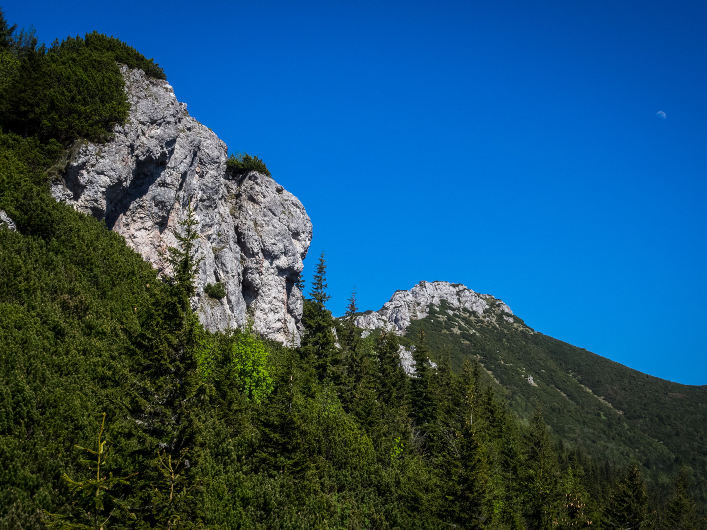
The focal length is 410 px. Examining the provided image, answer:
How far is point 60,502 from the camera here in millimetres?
12970

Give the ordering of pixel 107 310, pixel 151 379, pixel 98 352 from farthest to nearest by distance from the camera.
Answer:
pixel 107 310
pixel 98 352
pixel 151 379

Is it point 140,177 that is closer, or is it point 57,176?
point 57,176

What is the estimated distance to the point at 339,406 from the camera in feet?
125

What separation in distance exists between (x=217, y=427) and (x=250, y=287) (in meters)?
35.1

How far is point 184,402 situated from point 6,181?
2237 cm

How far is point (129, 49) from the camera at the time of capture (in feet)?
143

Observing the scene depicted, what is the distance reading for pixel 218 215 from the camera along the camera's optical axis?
53.6 m

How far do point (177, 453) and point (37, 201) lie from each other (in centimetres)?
2206

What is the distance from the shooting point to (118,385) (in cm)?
1846

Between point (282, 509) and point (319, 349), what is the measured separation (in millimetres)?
26324

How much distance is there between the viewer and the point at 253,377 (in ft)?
107

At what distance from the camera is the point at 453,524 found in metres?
27.0

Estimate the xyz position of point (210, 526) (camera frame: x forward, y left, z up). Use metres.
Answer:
(16.06, 5.51, -10.05)

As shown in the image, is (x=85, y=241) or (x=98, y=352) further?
(x=85, y=241)

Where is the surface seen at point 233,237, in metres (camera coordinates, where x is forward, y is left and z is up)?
(54.51, 15.69, 3.64)

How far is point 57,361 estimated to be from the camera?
60.7 feet

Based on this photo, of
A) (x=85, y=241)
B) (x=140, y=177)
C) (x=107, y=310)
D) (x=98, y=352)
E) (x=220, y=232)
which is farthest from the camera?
(x=220, y=232)

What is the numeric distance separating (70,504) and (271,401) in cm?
1265

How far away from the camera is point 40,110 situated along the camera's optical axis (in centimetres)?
3434

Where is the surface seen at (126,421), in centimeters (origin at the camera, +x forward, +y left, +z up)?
(1584, 856, -593)

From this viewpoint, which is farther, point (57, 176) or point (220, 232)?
point (220, 232)

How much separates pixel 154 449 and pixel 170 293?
5.34 metres
